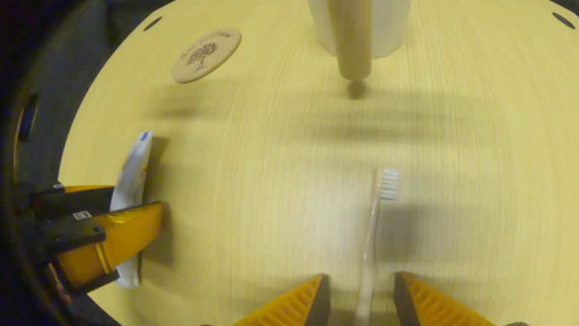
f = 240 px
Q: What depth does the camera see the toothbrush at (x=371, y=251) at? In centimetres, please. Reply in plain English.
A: That's 12.7 cm.
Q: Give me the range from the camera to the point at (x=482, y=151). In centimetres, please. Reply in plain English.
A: I'd estimate 12.0 cm.
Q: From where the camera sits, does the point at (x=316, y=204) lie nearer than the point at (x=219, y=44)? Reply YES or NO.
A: YES
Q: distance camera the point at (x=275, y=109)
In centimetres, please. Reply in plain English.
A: Close to 17.9 cm.
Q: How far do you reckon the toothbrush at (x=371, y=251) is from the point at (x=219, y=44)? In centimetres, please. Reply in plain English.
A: About 27.3 cm apart.
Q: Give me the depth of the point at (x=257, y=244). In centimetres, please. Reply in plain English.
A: Approximately 15.2 cm.
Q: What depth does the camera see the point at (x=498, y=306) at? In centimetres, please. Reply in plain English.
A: About 8.4 cm.
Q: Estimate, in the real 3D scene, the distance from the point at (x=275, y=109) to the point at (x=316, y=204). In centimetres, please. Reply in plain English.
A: 8.6 cm or so.
